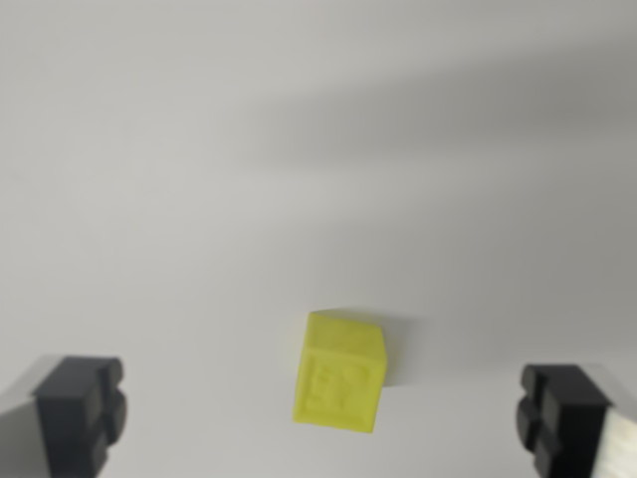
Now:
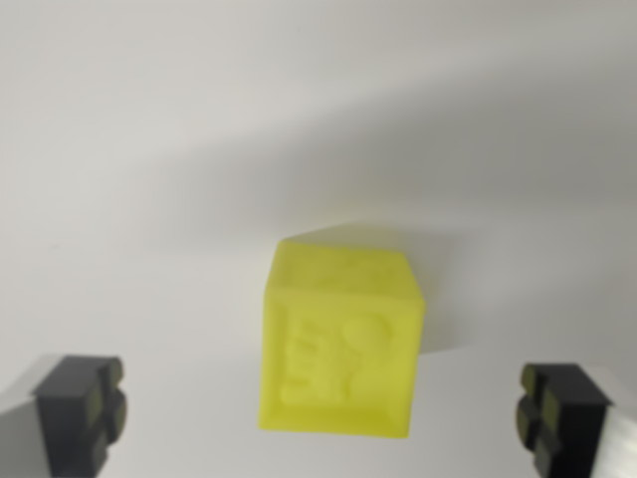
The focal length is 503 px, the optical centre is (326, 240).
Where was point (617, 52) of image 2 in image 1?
[507, 230]
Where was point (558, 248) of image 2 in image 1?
[470, 332]
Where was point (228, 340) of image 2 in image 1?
[271, 367]
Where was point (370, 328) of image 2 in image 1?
[357, 372]
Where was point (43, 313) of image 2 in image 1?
[163, 341]
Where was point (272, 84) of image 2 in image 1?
[315, 228]
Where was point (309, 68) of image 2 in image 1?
[336, 221]
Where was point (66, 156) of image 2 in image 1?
[193, 255]
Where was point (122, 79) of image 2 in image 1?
[232, 217]
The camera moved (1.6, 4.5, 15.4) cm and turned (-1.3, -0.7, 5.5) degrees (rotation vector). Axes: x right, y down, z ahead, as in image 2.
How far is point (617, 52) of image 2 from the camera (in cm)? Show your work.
Same point in image 1: (507, 230)
Lens distortion: small
Without the rotation = (507, 230) rotated by (1.3, 0.7, -5.5) degrees = (512, 201)
Shift in y = 201 - 52 = 149 px
Pixels from centre = 201 - 240 = -39 px
Depth = (focal length * move down - pixels from centre * move ahead) / shift = (503 * 4.5 - (-39) * 15.4) / 149 = (2263.5 - (-600.6)) / 149 = 2864.1 / 149 = 19.2 cm
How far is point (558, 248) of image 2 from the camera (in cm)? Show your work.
Same point in image 1: (470, 332)
Lens distortion: small
Without the rotation = (470, 332) rotated by (1.3, 0.7, -5.5) degrees = (484, 306)
Shift in x = 484 - 558 = -74 px
Pixels from centre = 484 - 326 = 158 px
Depth = (focal length * move right - pixels from centre * move ahead) / shift = (503 * 1.6 - 158 * 15.4) / (-74) = (804.8 - 2433.2) / (-74) = -1628.4 / (-74) = 22.0 cm
